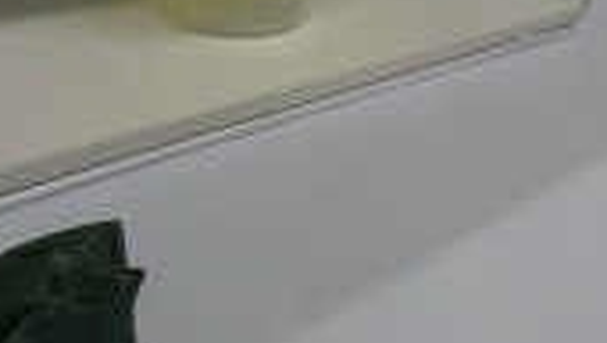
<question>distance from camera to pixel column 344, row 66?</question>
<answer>About 32.1 cm.</answer>
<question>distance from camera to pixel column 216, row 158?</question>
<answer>About 27.9 cm.</answer>
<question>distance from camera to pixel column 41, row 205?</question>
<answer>About 24.6 cm.</answer>
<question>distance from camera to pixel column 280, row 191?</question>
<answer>About 27.1 cm.</answer>
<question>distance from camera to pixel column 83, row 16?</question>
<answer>About 31.1 cm.</answer>
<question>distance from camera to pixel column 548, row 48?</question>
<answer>About 40.5 cm.</answer>
